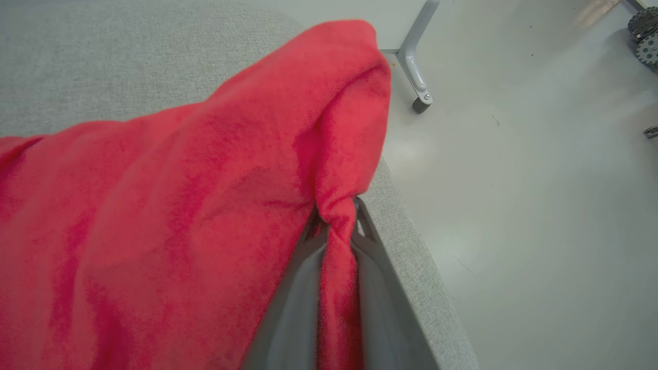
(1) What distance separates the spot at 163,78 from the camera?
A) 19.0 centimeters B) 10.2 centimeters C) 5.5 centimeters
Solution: A
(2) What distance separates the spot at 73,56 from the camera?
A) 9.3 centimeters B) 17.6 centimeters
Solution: B
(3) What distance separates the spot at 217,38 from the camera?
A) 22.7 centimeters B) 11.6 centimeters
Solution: A
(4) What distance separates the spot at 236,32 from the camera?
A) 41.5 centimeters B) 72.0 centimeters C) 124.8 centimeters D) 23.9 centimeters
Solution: D
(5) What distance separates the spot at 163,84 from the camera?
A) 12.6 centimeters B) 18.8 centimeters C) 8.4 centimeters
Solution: B
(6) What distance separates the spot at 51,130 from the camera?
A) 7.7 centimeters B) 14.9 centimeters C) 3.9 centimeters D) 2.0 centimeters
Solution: B
